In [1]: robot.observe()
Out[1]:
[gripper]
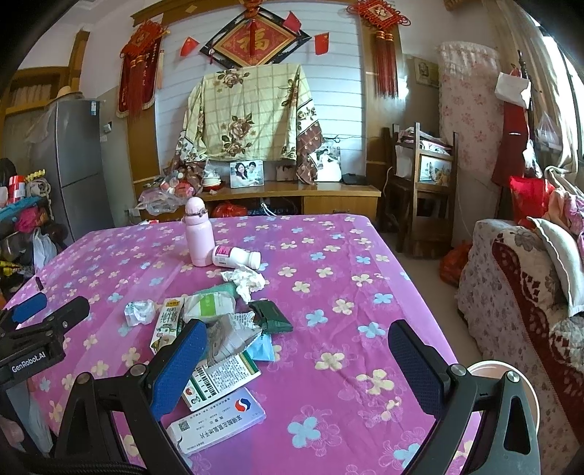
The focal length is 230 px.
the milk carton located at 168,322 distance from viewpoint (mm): 305
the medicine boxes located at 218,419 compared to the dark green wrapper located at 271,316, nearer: medicine boxes
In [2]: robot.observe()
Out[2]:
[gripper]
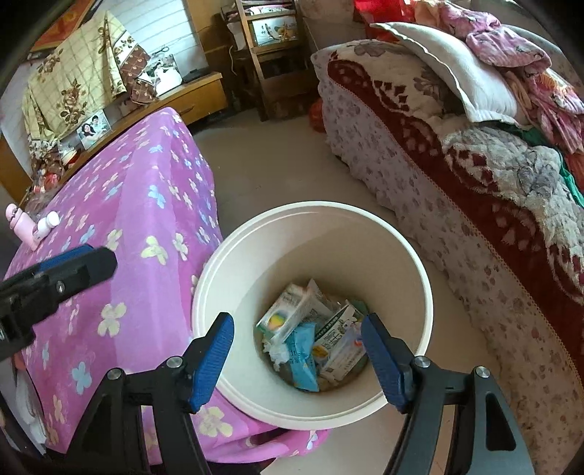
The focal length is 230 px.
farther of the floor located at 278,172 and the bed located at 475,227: floor
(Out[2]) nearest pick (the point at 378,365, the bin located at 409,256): point at 378,365
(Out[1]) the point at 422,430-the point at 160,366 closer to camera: point at 160,366
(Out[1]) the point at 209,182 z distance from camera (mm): 1498
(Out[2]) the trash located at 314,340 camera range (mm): 372
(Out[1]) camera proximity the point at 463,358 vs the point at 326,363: point at 326,363
